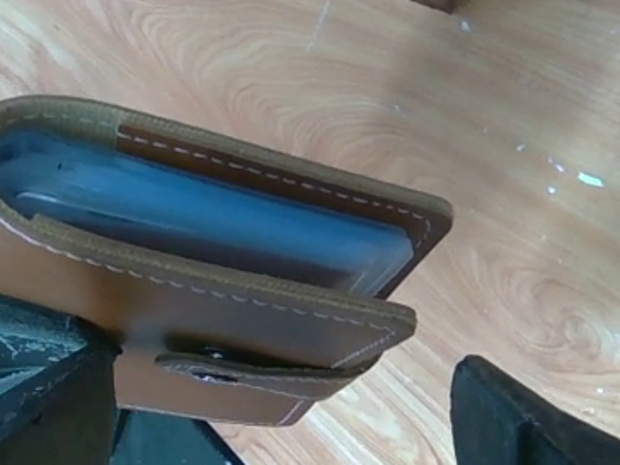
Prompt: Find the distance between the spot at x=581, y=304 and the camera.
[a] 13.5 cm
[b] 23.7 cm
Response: b

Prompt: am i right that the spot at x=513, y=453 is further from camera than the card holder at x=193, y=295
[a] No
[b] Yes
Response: a

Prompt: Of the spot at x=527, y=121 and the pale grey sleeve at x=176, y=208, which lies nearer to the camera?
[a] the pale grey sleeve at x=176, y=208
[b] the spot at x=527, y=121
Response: a

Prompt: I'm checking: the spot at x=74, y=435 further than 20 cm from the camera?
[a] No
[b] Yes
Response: a

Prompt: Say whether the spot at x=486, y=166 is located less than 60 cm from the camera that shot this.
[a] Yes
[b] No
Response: a

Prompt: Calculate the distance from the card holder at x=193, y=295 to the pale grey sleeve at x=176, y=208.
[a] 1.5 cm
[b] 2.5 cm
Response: a

